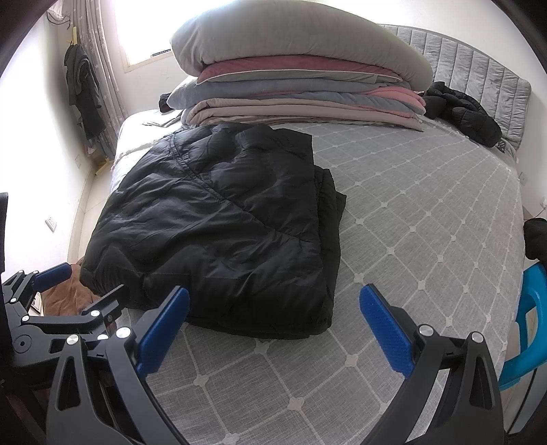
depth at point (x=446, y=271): 0.294 m.
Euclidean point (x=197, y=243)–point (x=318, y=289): 0.135 m.
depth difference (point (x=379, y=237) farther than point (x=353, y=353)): 0.120 m.
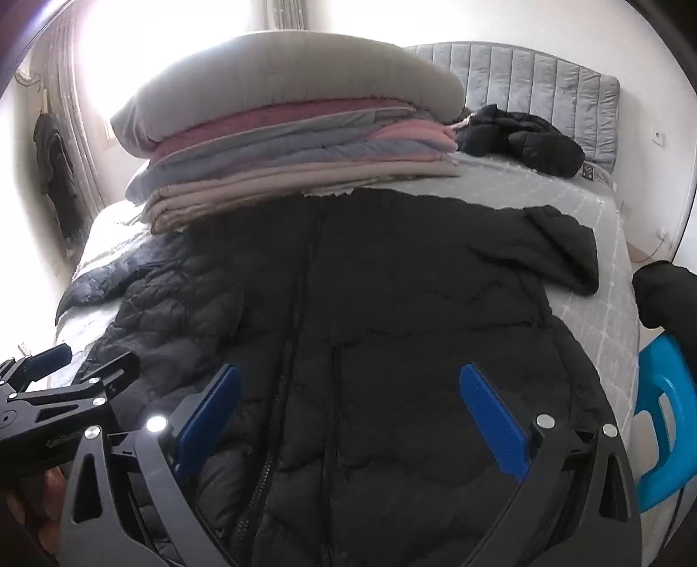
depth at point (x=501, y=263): 0.342 m.
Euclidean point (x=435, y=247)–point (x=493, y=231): 0.112 m.
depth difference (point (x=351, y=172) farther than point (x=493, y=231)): 0.211 m.
